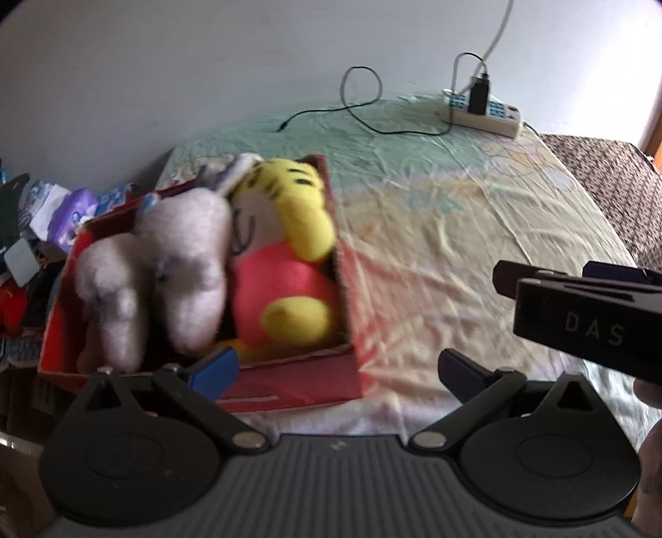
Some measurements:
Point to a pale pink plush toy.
<166, 269>
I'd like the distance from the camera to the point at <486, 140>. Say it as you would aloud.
forty-six centimetres
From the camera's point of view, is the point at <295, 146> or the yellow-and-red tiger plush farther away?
the point at <295, 146>
